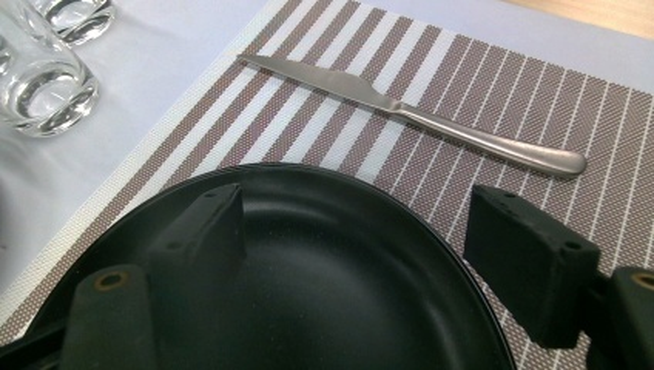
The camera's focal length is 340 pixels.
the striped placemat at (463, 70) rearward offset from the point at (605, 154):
3.5cm
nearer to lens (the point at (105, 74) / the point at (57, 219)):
the point at (57, 219)
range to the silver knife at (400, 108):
21.4cm
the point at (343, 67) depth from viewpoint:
23.8cm
